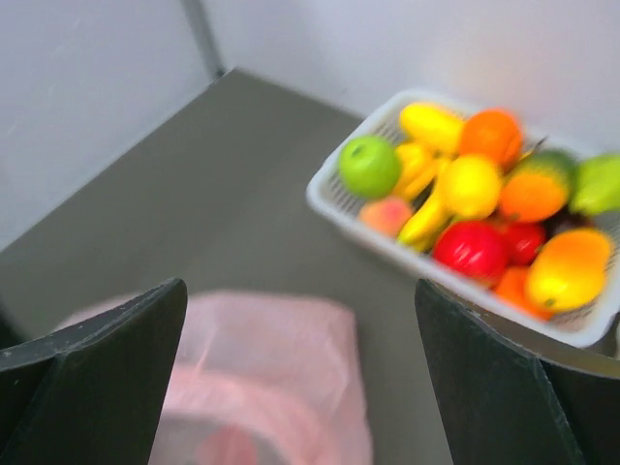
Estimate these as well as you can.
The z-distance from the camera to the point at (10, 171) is 64.6 centimeters.
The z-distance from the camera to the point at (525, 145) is 50.3 centimeters.
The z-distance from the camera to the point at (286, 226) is 58.2 centimeters.
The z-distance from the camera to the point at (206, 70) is 85.7 centimeters.
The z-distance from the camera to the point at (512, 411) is 8.0 centimeters.
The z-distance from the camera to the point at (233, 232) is 58.8 centimeters.
